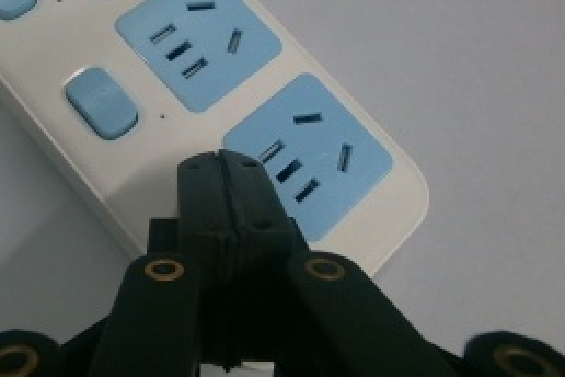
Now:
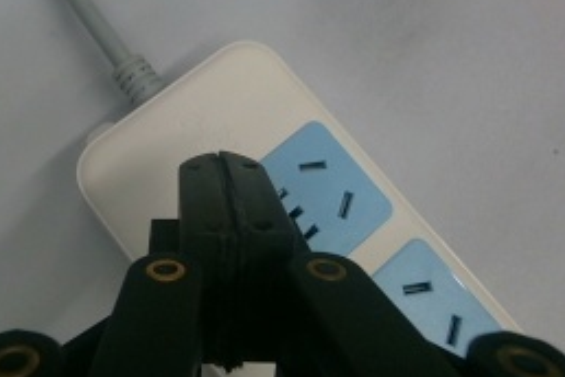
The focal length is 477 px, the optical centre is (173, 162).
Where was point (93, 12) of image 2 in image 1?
out of view
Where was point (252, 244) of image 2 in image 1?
on the gripper
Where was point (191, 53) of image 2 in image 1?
out of view
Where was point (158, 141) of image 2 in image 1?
out of view
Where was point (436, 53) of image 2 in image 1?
out of view
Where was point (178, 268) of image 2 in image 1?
on the gripper
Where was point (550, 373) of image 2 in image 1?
on the gripper
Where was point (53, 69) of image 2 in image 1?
out of view
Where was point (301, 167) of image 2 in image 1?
out of view
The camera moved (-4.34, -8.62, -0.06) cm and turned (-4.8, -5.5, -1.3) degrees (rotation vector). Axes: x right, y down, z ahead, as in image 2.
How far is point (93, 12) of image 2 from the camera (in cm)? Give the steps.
Same point in image 1: out of view, so can't triangulate
Depth by eye ≈ 16.7 cm
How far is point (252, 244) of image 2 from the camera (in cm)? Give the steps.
Same point in image 1: it moves with the camera, so can't triangulate
Depth by eye ≈ 7.5 cm
